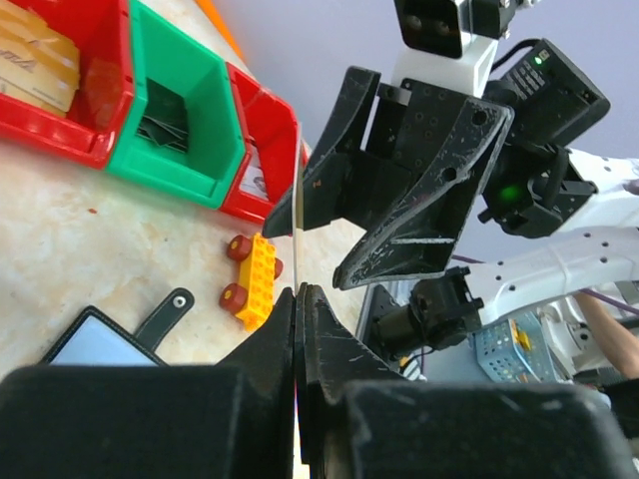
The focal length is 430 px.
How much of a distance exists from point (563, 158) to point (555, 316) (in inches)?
52.54

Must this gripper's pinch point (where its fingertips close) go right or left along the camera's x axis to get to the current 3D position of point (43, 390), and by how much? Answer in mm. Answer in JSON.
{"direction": "left", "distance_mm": 16}

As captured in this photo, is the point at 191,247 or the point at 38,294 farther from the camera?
the point at 191,247

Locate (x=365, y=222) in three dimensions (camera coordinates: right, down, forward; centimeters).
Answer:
(3.1, -1.2, 29.9)

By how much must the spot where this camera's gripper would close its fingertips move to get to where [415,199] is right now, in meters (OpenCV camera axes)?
(0.056, -0.041, 0.079)

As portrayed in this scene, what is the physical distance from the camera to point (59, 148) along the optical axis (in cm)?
32.0

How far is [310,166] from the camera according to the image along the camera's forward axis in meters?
0.262

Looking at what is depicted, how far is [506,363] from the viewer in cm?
85.4

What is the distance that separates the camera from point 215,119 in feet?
1.523

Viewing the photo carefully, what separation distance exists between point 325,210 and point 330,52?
553mm

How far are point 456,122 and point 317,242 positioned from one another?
40.7cm

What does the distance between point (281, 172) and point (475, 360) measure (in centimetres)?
60.4

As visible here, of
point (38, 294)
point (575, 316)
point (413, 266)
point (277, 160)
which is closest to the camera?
point (413, 266)

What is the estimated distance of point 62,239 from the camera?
0.322 m

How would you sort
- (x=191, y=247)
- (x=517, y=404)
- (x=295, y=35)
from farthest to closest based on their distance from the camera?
1. (x=295, y=35)
2. (x=191, y=247)
3. (x=517, y=404)

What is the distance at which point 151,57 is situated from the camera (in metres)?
0.457

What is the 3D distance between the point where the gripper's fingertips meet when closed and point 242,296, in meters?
0.276

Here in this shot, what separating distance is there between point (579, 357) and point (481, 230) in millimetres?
926

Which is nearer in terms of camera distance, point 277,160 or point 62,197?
point 62,197

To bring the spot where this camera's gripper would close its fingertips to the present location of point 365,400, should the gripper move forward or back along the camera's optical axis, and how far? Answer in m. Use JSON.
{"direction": "back", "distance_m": 0.115}

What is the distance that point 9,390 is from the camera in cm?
3.4

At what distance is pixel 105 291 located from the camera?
33.0cm

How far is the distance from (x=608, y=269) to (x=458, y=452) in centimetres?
55.4

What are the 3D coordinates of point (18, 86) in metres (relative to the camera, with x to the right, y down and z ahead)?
(-0.248, -0.126, 0.343)

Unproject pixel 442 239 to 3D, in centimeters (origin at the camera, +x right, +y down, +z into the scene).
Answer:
(7.1, 0.0, 25.2)

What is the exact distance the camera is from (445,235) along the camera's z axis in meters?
0.255

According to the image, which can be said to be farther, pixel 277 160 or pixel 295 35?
pixel 295 35
